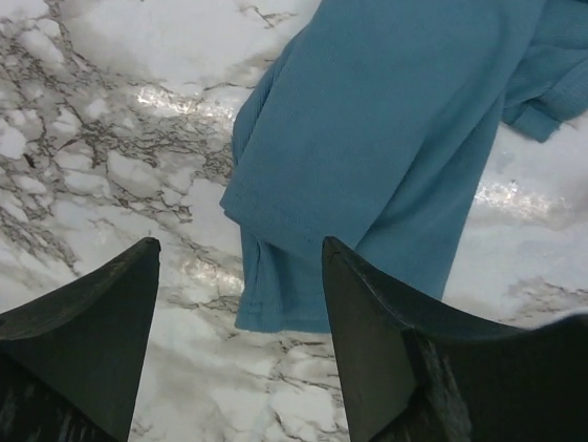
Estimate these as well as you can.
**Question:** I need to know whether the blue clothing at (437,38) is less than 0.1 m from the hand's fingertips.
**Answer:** Nope.

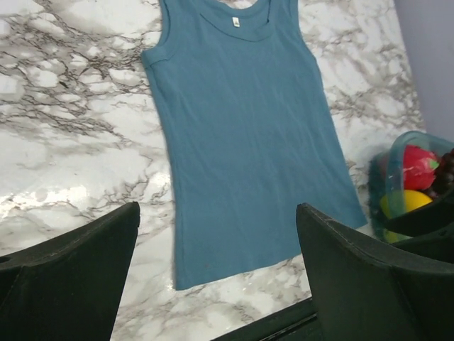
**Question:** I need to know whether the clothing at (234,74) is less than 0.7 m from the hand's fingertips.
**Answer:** Yep.

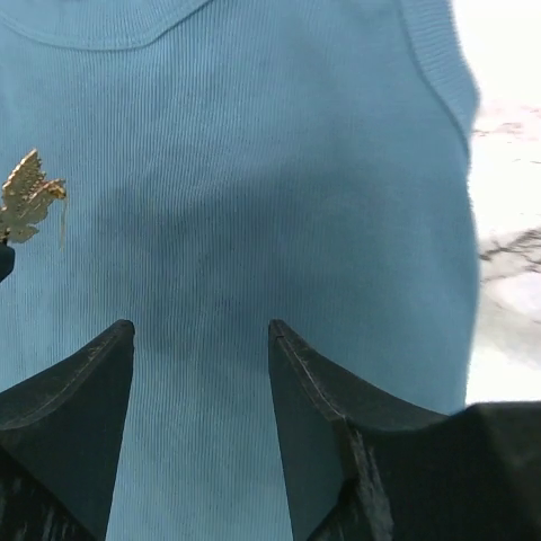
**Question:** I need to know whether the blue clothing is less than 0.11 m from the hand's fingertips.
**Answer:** Yep.

